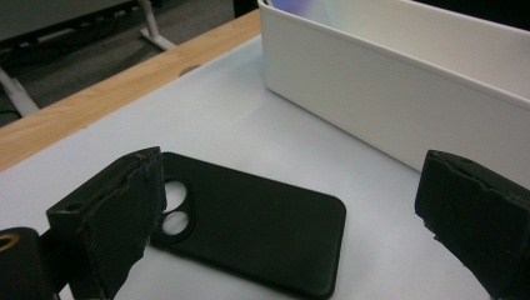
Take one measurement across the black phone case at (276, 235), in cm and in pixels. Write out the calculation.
Physical size ~ 11.8 cm
Opposite edges: (178, 208), (339, 252)
Apparent size = sqrt((339 - 178)**2 + (252 - 208)**2) = 167 px
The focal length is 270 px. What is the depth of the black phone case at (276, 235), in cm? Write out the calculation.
Depth = focal length * physical size / apparent size = 270 * 11.8 / 167 = 19.1 cm
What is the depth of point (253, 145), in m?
0.25
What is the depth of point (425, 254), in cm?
18.8
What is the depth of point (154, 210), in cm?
8.2
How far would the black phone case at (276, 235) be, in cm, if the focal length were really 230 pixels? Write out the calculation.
Depth = focal length * physical size / apparent size = 230 * 11.8 / 167 = 16.3 cm
